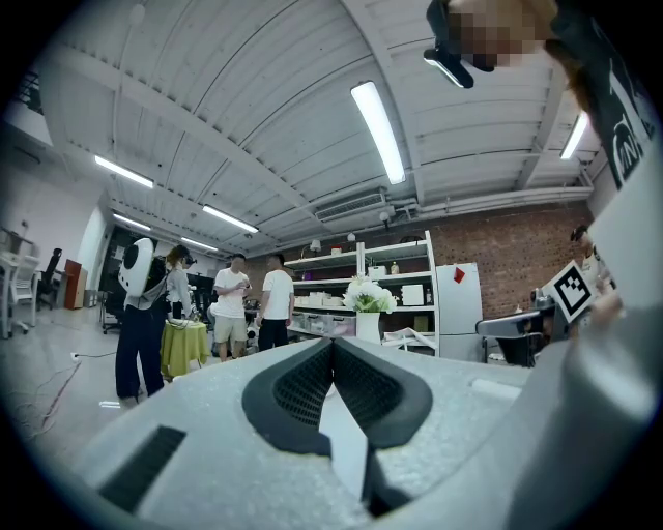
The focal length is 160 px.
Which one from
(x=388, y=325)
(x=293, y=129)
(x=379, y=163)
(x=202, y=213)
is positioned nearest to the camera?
(x=293, y=129)

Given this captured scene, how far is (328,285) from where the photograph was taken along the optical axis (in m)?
2.961

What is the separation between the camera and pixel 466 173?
184.3 cm

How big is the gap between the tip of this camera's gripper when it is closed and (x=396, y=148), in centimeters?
187.2

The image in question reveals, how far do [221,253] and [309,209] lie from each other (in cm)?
440.0

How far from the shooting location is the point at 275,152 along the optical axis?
6.128 ft

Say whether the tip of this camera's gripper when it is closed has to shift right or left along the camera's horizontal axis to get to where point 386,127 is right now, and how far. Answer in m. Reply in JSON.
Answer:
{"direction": "right", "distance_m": 0.500}

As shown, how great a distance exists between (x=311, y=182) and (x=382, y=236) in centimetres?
168.3

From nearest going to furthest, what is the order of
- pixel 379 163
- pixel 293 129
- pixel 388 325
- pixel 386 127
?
pixel 386 127, pixel 293 129, pixel 379 163, pixel 388 325

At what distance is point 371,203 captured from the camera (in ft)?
8.195

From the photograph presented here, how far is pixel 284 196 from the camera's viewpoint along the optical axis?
2475 mm

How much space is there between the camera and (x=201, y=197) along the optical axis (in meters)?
2.611

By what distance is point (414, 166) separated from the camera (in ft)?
5.741

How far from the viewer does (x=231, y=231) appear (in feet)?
13.623

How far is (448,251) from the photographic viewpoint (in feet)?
7.595

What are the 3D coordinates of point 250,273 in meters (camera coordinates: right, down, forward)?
(-2.905, 0.430, 5.182)

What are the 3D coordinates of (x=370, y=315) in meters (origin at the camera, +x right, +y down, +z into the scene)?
(0.128, 0.179, 0.501)

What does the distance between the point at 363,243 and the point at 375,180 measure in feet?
3.399

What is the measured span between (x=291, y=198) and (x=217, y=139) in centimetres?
147.3

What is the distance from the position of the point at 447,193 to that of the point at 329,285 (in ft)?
9.176

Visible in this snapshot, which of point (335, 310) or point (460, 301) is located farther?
point (335, 310)

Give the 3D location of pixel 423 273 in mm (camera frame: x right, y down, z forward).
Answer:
(1179, 157, 1863)

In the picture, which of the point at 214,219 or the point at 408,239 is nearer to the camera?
the point at 408,239

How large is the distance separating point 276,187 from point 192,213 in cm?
282.5

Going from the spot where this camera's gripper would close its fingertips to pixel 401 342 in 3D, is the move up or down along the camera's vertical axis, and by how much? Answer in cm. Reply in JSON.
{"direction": "down", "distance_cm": 92.4}

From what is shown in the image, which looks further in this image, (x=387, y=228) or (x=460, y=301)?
(x=387, y=228)

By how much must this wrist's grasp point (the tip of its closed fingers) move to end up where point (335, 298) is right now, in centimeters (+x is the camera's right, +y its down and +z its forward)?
(4.1, 55.3, 241.0)
